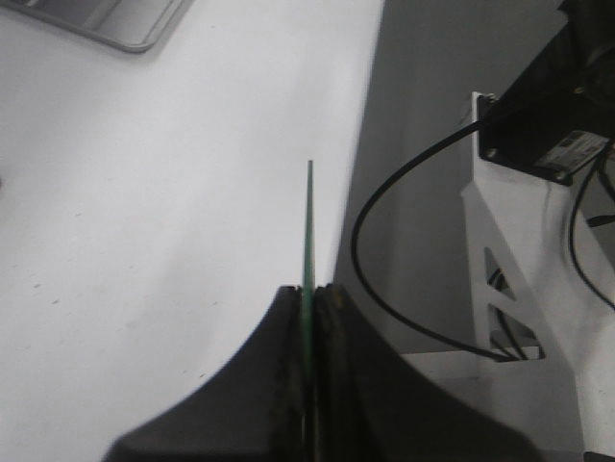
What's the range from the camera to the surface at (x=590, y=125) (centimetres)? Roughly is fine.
37 centimetres
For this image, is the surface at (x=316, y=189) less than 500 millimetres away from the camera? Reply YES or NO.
YES
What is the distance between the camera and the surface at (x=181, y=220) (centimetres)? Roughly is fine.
31 centimetres
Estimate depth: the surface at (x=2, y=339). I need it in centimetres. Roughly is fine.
24 centimetres
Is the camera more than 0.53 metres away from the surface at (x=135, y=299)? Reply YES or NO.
NO
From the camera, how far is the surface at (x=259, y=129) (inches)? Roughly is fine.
15 inches
